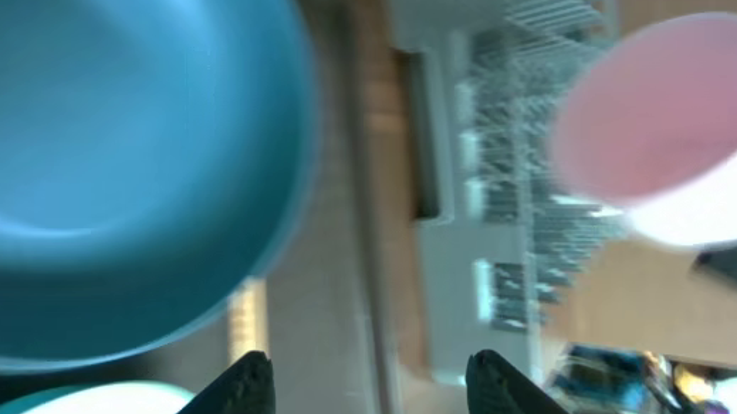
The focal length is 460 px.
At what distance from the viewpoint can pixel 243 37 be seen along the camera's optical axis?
0.765 ft

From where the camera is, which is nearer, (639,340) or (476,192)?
(476,192)

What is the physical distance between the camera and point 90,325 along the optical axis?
16.9cm

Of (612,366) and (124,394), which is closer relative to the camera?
(124,394)

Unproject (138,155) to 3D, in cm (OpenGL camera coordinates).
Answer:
(-10.8, 2.4, -21.5)

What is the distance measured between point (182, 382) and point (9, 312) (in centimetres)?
9.9

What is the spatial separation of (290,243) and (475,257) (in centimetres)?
17.5

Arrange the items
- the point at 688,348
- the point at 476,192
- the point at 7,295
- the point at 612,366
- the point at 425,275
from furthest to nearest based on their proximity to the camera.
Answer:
the point at 612,366 > the point at 688,348 > the point at 425,275 > the point at 476,192 > the point at 7,295

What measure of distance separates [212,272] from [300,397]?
137 millimetres

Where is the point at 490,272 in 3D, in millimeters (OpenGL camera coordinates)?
(104, -56, -394)

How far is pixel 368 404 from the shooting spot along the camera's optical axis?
0.361 metres

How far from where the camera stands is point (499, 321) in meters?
0.398

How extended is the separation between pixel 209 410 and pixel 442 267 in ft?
1.187

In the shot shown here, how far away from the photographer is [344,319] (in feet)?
1.117

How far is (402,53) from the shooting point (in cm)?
40.1

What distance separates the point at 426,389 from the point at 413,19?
337 millimetres

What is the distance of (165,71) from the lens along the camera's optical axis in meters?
0.224

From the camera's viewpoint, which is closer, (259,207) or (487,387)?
(487,387)

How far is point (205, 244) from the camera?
0.221m

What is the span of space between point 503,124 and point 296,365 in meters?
0.235

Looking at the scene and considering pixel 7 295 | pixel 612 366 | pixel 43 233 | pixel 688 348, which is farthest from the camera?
pixel 612 366

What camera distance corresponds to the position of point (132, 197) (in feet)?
0.701

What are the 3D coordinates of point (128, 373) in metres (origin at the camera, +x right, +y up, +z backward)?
(-0.112, -0.078, -0.212)
